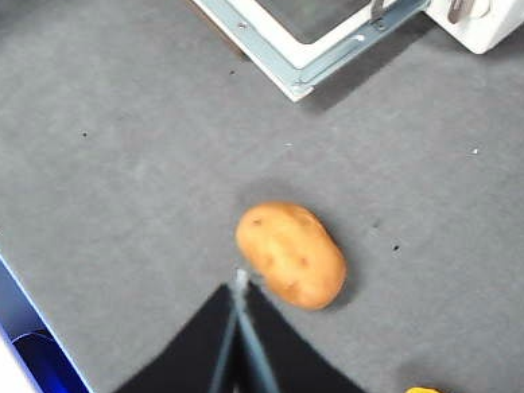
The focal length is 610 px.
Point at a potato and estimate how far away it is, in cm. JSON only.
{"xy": [280, 237], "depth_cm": 44.2}
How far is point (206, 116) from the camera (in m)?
0.54
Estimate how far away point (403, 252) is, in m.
0.49
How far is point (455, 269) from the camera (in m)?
0.49
